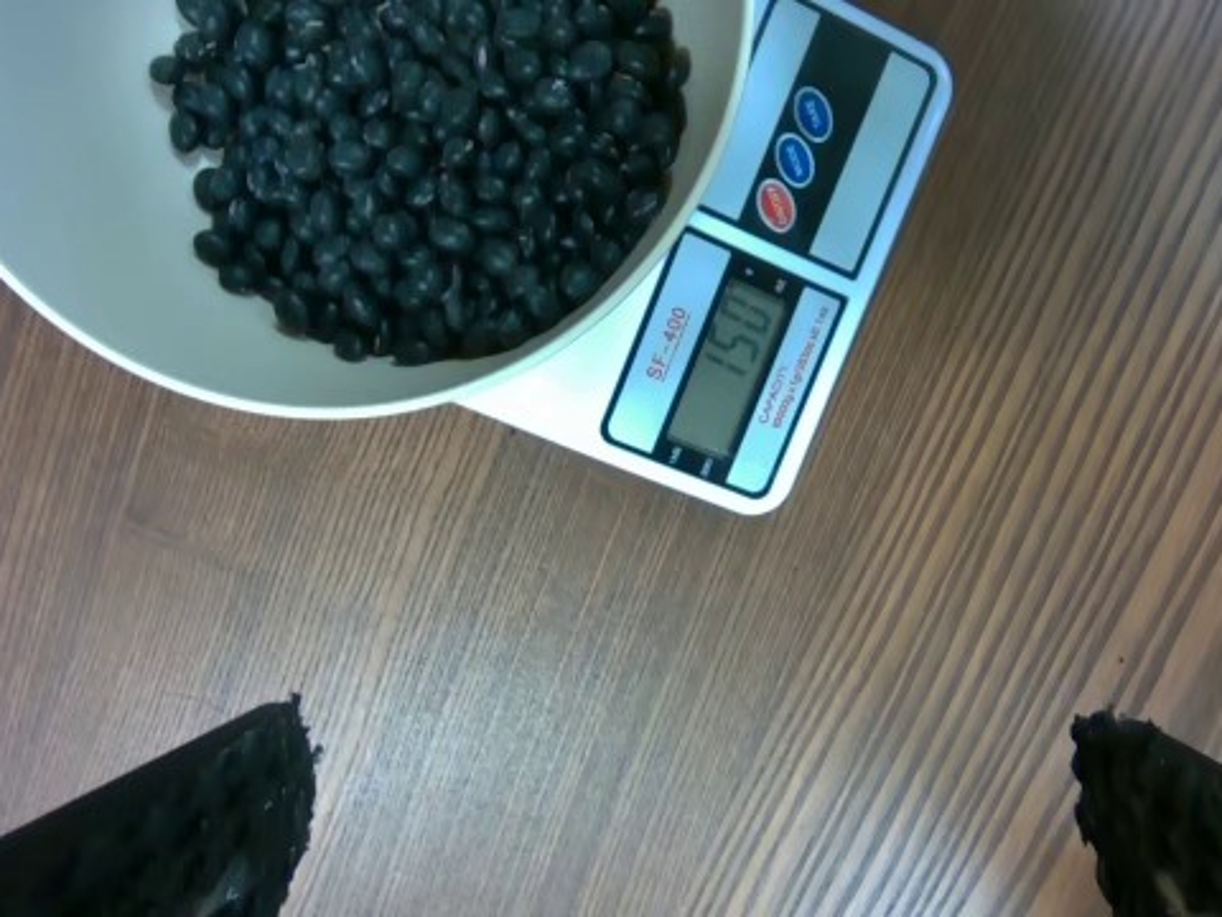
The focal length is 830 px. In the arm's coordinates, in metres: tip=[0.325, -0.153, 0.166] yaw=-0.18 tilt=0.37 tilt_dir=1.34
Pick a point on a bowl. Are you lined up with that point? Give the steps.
Bowl: at (31, 103)
Going straight down, the gripper lands at: (702, 515)
Offset right in the image ≈ -0.150 m
Offset up in the image ≈ 0.104 m
Image right, in the arm's axes = (cos(yaw), sin(yaw)) = (cos(-0.18), sin(-0.18)) = (0.984, -0.179)
Image up, in the arm's axes = (-sin(yaw), cos(yaw)) = (0.179, 0.984)
Move = offset right · image right + offset up · image up = -0.150 · (0.984, -0.179) + 0.104 · (0.179, 0.984) = (-0.129, 0.129) m
New position = tip + move = (0.325, -0.153) + (-0.129, 0.129) = (0.196, -0.024) m
Length of the move = √((-0.129)² + 0.129²) = 0.182 m
Lined up (within 0.02 m)? 0.182 ≥ 0.02, so no
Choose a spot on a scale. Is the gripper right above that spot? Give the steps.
Scale: at (688, 393)
Going straight down, the gripper lands at: (702, 515)
Offset right in the image ≈ -0.004 m
Offset up in the image ≈ 0.040 m
Image right, in the arm's axes = (cos(yaw), sin(yaw)) = (cos(-0.18), sin(-0.18)) = (0.984, -0.179)
Image up, in the arm's axes = (-sin(yaw), cos(yaw)) = (0.179, 0.984)
Move = offset right · image right + offset up · image up = -0.004 · (0.984, -0.179) + 0.040 · (0.179, 0.984) = (0.003, 0.040) m
New position = tip + move = (0.325, -0.153) + (0.003, 0.040) = (0.328, -0.113) m
Length of the move = √(0.003² + 0.040²) = 0.040 m
Lined up (within 0.02 m)? 0.040 ≥ 0.02, so no
